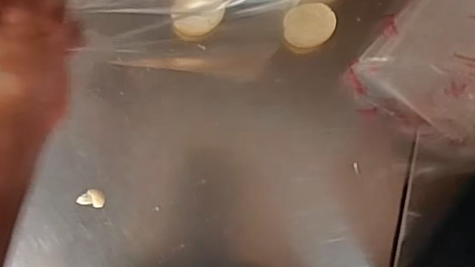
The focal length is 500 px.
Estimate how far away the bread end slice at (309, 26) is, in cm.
54.4
